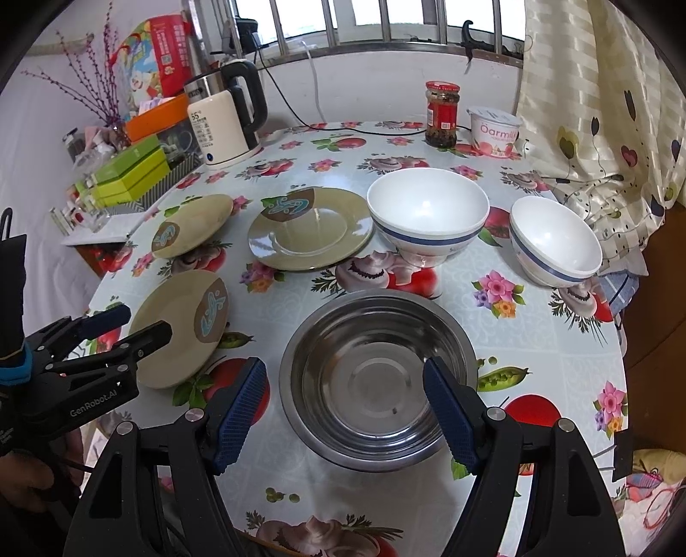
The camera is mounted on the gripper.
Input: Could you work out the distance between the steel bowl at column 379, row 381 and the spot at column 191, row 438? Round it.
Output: About 6 in
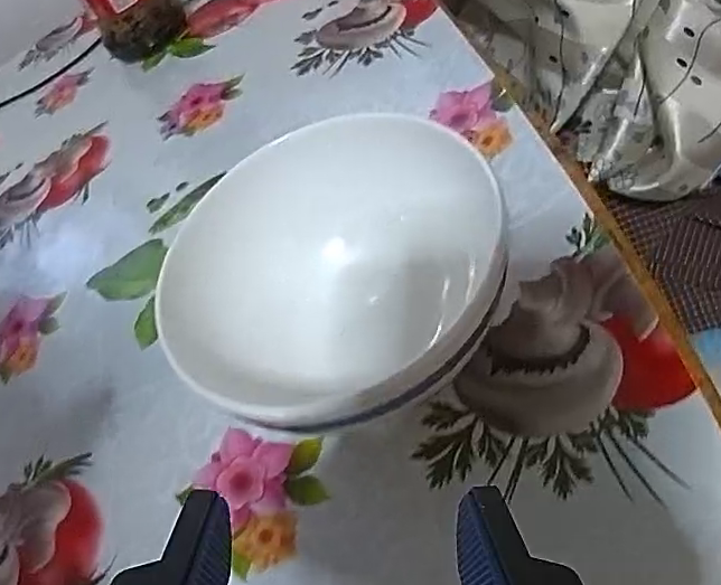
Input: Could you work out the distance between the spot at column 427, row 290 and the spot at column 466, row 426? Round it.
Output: About 2 in
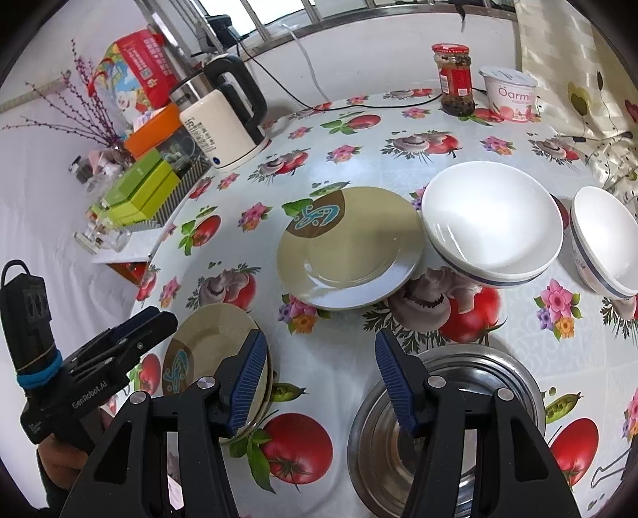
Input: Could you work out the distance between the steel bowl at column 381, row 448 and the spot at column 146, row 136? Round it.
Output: About 32 in
